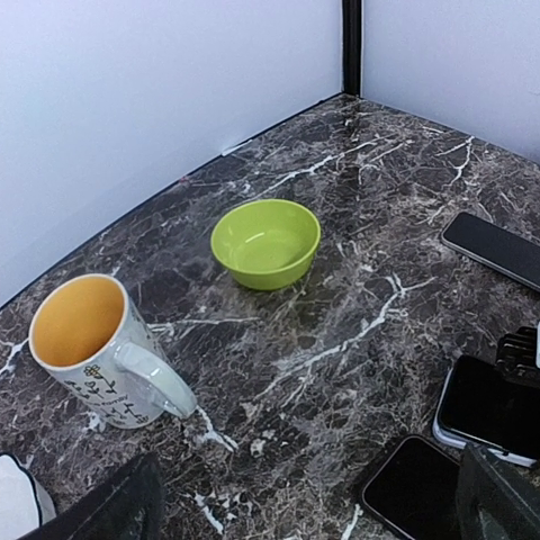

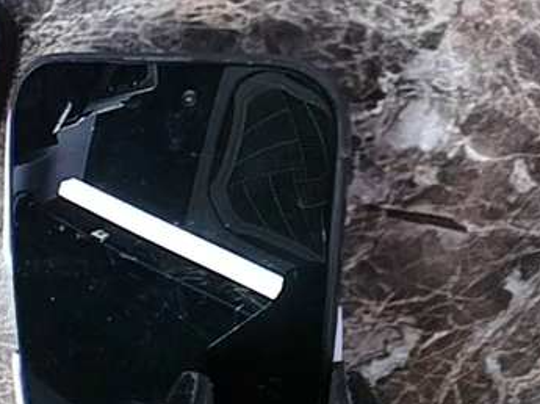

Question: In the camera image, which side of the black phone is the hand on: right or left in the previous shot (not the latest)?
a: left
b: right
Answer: a

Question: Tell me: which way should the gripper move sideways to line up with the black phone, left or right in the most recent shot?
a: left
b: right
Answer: a

